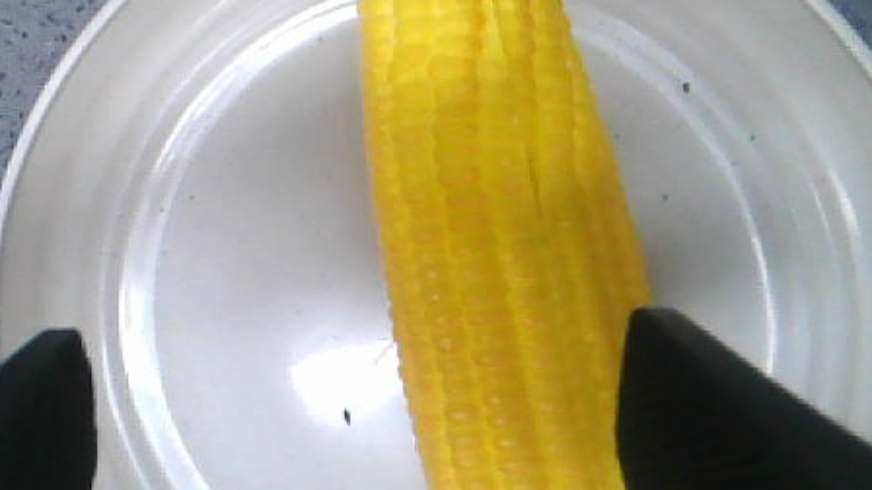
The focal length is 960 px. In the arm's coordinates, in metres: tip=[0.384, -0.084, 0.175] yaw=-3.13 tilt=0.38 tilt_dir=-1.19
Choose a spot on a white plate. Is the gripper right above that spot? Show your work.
White plate: pixel (180, 218)
Where the gripper would land: (397, 297)
Offset right in the image ≈ -0.053 m
Offset up in the image ≈ 0.009 m
Image right, in the arm's axes = (cos(yaw), sin(yaw)) = (cos(-3.13), sin(-3.13)) = (-1.000, -0.012)
Image up, in the arm's axes = (-sin(yaw), cos(yaw)) = (0.012, -1.000)
Move = offset right * image right + offset up * image up = -0.053 * (-1.000, -0.012) + 0.009 * (0.012, -1.000) = (0.053, -0.008) m
New position = tip + move = (0.384, -0.084) + (0.053, -0.008) = (0.437, -0.092) m
Distance to move = sqrt(0.053^2 + (-0.008)^2) = 0.054 m
Lined up (within 0.02 m)? 0.054 >= 0.02, so no
